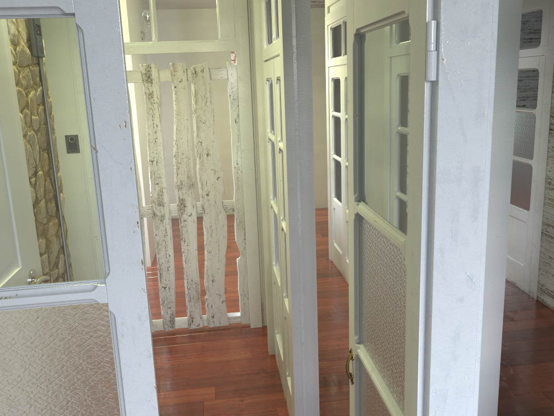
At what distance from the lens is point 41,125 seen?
0.78 m

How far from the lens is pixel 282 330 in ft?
9.83

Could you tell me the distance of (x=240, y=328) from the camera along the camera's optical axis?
401cm

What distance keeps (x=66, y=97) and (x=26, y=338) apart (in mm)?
431

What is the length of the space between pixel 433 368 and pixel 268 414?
2247 mm

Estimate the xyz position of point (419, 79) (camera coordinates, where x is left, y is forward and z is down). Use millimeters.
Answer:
(-259, 867, -233)

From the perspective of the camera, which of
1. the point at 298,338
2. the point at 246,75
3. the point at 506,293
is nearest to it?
the point at 298,338

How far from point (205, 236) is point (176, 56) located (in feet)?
12.7

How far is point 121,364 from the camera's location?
2.91 ft

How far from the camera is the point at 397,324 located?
1.13 metres

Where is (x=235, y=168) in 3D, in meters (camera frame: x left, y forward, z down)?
(0.32, 3.71, -0.31)

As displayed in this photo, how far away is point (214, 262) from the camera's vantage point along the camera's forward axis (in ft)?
12.7

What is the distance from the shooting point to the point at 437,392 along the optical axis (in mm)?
977

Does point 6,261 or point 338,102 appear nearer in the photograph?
point 6,261

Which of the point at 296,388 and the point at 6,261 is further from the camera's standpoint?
the point at 296,388

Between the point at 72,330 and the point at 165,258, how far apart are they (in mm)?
2985

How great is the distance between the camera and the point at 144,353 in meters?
0.89

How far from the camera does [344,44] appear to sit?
430 centimetres

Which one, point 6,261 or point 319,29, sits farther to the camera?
point 319,29

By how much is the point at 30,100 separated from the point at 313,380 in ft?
6.30

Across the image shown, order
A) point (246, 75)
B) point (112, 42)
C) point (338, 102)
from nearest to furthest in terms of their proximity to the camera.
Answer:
1. point (112, 42)
2. point (246, 75)
3. point (338, 102)

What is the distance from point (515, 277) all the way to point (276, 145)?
10.2 feet

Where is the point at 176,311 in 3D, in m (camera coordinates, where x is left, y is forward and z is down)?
(0.89, 4.33, 0.91)
